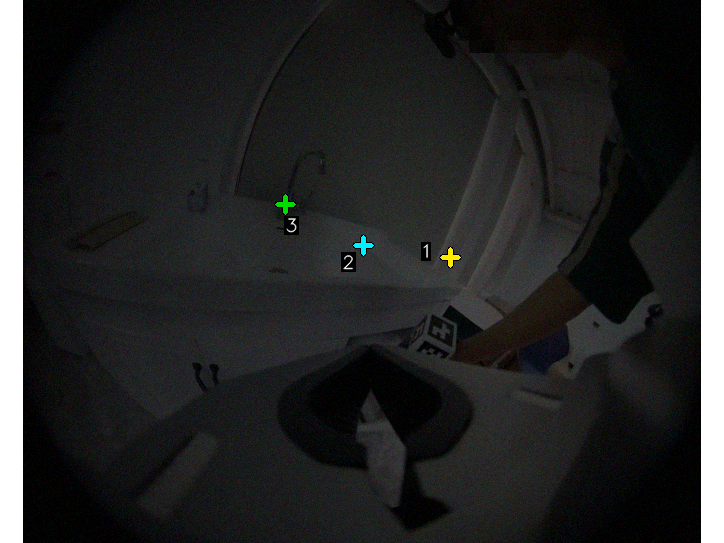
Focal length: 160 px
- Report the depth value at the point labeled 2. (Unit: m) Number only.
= 0.627
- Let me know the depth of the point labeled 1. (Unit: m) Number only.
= 1.332
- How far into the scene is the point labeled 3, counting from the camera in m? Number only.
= 0.490
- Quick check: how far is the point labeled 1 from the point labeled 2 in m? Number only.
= 1.044
